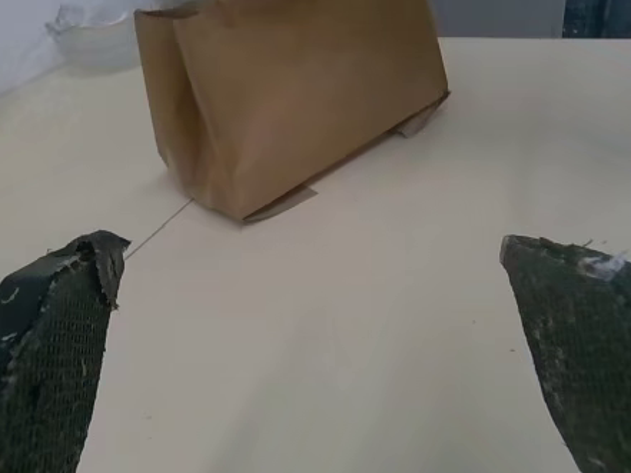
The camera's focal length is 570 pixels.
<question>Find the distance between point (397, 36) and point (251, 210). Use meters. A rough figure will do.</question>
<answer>~0.16 m.</answer>
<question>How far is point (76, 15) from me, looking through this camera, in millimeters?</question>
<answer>~725 mm.</answer>
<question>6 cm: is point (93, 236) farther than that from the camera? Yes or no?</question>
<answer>Yes.</answer>
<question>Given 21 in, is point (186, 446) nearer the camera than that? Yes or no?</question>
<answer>Yes.</answer>
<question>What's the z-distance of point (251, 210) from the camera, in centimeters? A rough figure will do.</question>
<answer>~35 cm.</answer>
